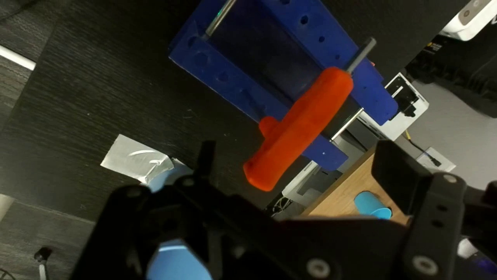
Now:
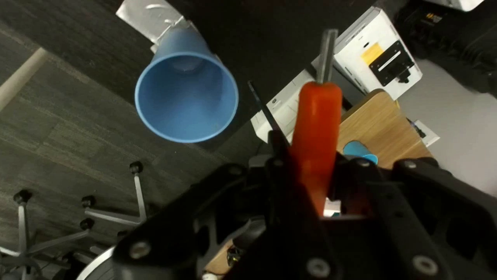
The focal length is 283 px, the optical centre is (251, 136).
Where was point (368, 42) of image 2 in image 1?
hidden
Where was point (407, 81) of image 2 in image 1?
[413, 115]
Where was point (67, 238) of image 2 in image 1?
out of view
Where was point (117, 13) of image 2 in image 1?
[102, 164]
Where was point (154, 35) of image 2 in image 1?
[140, 175]
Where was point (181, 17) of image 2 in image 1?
[165, 156]
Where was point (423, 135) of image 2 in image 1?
[438, 163]
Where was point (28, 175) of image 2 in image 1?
[47, 234]
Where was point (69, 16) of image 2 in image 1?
[56, 174]
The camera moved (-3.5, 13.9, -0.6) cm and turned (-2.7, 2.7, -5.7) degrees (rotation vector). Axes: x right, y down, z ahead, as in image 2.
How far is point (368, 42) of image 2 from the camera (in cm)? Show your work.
Same point in image 1: hidden, so can't triangulate
Depth by eye ≈ 102.0 cm
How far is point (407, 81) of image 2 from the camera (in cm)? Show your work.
Same point in image 1: (413, 115)
Lens distortion: small
Corrected for the turn = (413, 115) rotated by (2.7, -2.7, 5.7) degrees = (398, 117)
Disparity in y = 117 − 81 = 36 px
Pixels from centre = 117 − 136 = -19 px
Depth = (focal length × move down − pixels from centre × move ahead) ÷ disparity = (283 × 13.9 − (-19) × (-0.6)) ÷ 36 = (3933.7 − 11.4) ÷ 36 = 3922.3 ÷ 36 = 109.0 cm
